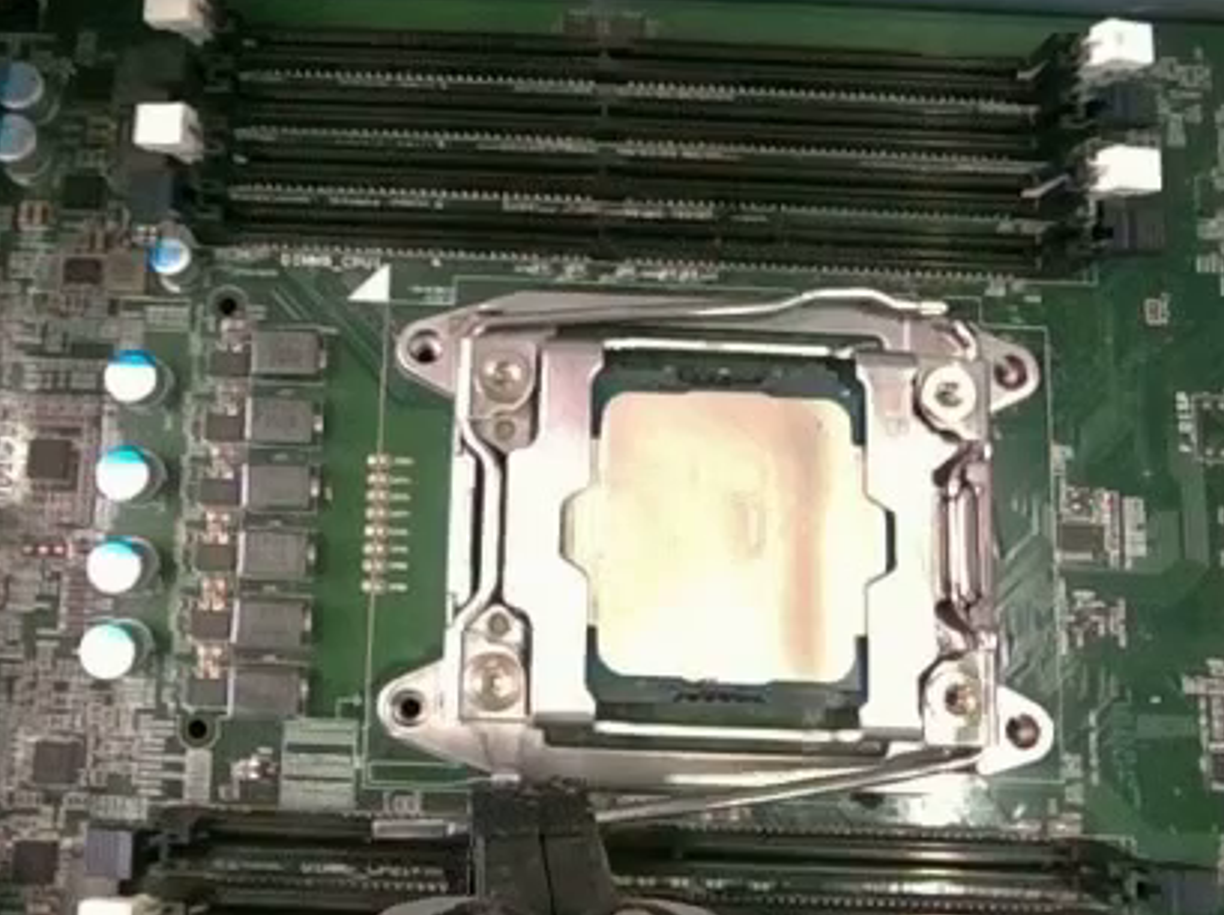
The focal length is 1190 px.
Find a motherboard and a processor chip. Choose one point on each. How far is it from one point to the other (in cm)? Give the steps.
Motherboard: at (363, 399), depth ~ 18.9 cm
Processor chip: at (722, 533), depth ~ 17.8 cm
Gap across the image ~ 5.8 cm
Depth gap = 18.9 - 17.8 = 1.1 cm
Straight-line distance = sqrt(gap across the image**2 + depth gap**2) = sqrt(5.8**2 + 1.1**2) = 5.9 cm
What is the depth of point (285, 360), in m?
0.183
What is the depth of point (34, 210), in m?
0.192
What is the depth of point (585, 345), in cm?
18.5
